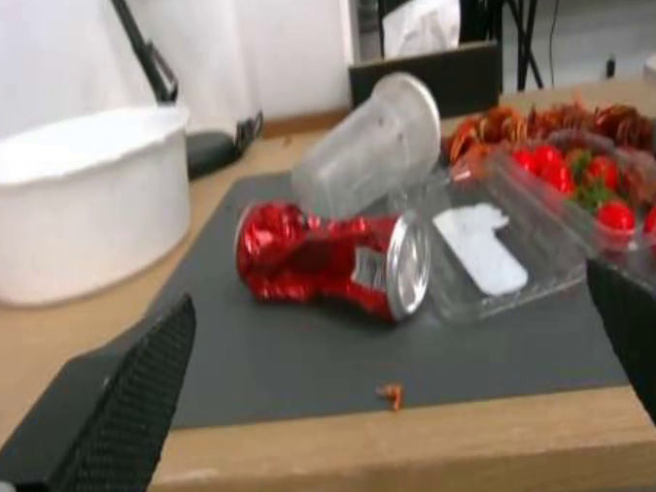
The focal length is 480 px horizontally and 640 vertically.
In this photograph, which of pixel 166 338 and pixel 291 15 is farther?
pixel 291 15

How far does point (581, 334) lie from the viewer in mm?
270

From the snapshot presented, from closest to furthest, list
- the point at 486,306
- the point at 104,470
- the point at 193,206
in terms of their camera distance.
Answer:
the point at 104,470, the point at 486,306, the point at 193,206

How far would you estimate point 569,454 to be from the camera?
211mm

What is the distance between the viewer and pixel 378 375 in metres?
0.275

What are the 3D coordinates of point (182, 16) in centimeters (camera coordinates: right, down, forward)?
(-24.4, -28.8, 80.1)

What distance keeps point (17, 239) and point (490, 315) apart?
1.206 ft

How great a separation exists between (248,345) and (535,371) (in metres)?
0.180

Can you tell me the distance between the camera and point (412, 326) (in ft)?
1.001

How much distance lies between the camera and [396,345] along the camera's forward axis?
29.3cm

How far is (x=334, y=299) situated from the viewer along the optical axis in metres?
0.346

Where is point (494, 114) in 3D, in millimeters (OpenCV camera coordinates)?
(196, -116, 552)

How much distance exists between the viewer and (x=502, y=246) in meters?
0.361

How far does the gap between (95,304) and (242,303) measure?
0.139 m

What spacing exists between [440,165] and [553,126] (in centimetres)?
12.7

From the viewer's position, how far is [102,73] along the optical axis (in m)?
0.833

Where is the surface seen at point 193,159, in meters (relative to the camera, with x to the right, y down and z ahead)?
(-0.187, -0.090, 0.668)

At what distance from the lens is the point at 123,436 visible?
0.087 m

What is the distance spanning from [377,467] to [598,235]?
0.197 m

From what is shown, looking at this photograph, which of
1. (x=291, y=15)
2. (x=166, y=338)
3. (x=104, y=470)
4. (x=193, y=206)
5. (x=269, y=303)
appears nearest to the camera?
(x=104, y=470)

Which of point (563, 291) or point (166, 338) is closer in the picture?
point (166, 338)

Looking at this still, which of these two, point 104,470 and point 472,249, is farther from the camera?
point 472,249

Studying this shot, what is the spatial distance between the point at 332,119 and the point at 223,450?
60.2 centimetres
